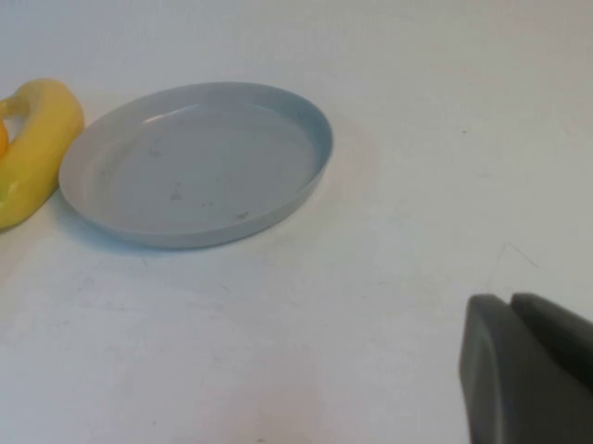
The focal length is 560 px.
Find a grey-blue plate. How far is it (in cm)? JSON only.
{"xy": [199, 162], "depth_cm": 41.8}
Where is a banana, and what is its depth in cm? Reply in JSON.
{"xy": [32, 153], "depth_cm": 39.5}
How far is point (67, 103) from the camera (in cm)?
44.6
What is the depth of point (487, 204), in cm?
35.8
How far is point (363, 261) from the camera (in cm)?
32.9
